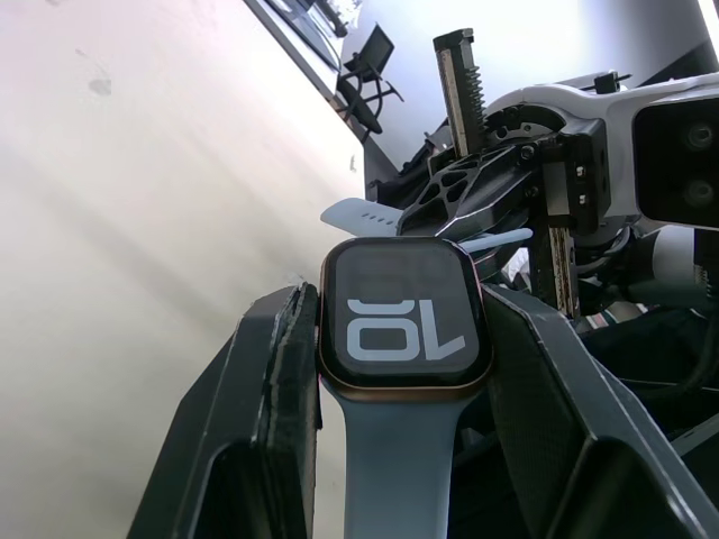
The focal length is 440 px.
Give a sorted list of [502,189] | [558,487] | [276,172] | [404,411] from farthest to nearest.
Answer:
[276,172] → [502,189] → [404,411] → [558,487]

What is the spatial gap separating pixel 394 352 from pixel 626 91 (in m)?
0.14

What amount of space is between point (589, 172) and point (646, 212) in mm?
26

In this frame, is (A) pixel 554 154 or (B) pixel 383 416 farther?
(A) pixel 554 154

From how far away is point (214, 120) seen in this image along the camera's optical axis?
354mm

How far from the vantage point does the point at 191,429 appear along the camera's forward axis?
60mm

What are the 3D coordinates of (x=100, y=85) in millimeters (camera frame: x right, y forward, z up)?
(-151, 256, 107)

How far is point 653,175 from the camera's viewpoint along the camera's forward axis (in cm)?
14.8

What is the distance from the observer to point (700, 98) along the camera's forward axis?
0.430 feet

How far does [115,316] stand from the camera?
0.18m

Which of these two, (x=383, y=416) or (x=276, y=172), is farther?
(x=276, y=172)

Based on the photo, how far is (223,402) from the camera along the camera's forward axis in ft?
0.20

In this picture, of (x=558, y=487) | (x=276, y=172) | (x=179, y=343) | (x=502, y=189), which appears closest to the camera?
(x=558, y=487)

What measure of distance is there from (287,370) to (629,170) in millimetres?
147

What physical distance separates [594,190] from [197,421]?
0.15 meters

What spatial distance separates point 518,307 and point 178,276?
184 mm

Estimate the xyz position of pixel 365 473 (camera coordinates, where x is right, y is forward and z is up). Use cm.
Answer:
(0.1, 9.2, -4.3)

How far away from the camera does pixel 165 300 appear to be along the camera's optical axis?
206 mm

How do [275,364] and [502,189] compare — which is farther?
[502,189]

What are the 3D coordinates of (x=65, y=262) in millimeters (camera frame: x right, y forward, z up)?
(-117, 174, 3)

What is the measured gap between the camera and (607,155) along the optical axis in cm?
15.9

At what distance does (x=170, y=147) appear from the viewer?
0.926 feet

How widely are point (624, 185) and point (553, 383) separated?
0.415 ft
